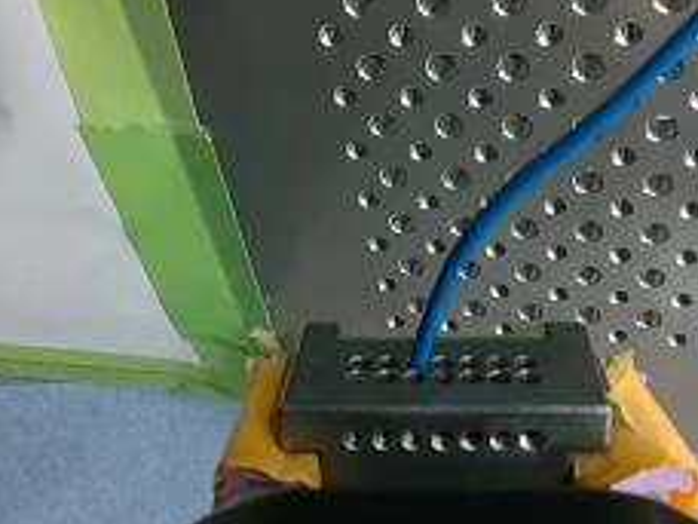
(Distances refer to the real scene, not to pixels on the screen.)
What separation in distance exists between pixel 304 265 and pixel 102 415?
6.80 inches

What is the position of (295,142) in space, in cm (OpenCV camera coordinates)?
(-1.7, -3.8, 29.4)

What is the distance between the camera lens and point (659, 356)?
0.326 metres

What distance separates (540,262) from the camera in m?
0.306

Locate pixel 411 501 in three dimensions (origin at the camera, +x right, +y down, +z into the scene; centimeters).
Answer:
(0.6, 2.1, 8.2)

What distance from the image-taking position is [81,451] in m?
0.473

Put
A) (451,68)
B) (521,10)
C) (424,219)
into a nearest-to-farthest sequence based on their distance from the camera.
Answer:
(521,10) < (451,68) < (424,219)

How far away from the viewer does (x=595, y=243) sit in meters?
0.294

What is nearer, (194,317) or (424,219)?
(424,219)

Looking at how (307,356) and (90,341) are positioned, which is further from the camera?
(90,341)

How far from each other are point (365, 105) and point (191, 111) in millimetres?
58

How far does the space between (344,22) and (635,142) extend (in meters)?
0.090

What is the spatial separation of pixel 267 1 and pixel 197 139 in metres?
0.062

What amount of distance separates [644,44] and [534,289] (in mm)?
103

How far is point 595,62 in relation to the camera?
248 millimetres

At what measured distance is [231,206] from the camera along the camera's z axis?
0.324 m

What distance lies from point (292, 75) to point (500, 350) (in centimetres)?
17.9

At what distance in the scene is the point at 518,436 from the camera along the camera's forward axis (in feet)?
0.338

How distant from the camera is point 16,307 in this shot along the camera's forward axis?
1.339 feet

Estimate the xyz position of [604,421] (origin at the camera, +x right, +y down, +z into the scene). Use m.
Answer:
(0.029, 0.018, 0.101)

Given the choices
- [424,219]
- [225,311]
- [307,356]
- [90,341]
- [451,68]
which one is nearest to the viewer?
[307,356]

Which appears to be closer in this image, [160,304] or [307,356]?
[307,356]

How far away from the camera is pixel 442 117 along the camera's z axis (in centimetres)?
27.3
